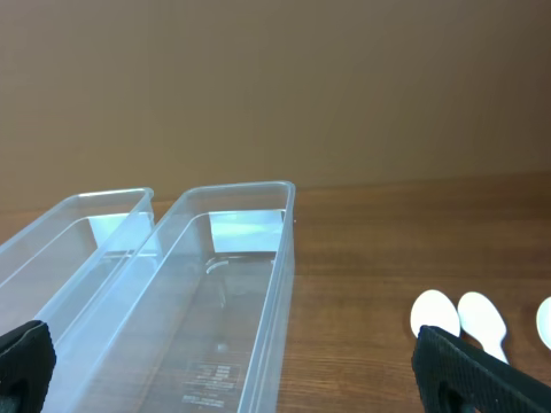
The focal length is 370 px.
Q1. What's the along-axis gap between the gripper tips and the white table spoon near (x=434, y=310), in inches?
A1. The white table spoon near (x=434, y=310) is 7.4 inches ahead.

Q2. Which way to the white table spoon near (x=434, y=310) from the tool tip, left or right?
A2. For the white table spoon near (x=434, y=310), it's right.

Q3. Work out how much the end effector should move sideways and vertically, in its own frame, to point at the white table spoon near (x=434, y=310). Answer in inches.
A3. To line the gripper up with the white table spoon near (x=434, y=310) in its own frame, it should move 6.9 inches right and 5.8 inches down.

